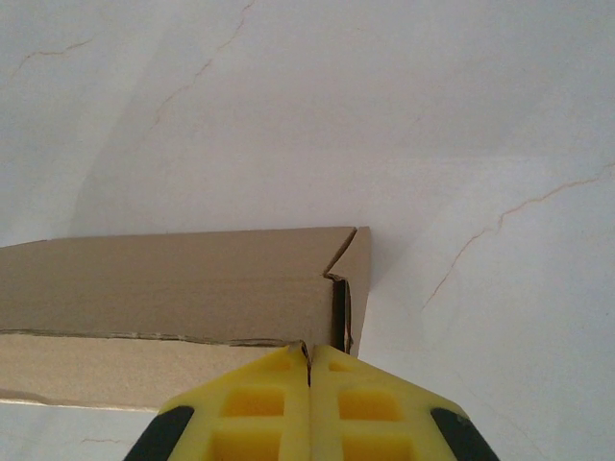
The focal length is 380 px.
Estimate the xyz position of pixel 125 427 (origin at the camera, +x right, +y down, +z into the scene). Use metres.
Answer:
(-0.153, 0.168, 0.317)

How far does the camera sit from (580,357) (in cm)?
24.9

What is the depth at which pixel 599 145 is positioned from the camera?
252 millimetres

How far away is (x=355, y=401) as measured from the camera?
0.236 feet

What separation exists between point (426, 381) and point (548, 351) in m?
0.084

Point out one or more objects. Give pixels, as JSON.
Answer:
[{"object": "paper box", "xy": [174, 279]}]

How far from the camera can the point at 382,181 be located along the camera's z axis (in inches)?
11.10

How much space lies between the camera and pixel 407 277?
275 mm

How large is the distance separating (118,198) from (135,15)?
16.5 centimetres

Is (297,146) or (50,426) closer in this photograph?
(297,146)

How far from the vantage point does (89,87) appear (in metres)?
0.342

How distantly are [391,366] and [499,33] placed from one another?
0.254 meters

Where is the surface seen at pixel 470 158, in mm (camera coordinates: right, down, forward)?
(118, -51, 270)

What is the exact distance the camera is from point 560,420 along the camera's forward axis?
9.81 inches

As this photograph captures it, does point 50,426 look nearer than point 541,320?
No

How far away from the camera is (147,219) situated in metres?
0.322

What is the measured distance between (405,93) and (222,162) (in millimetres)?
153

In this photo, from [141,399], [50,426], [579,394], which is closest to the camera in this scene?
[141,399]
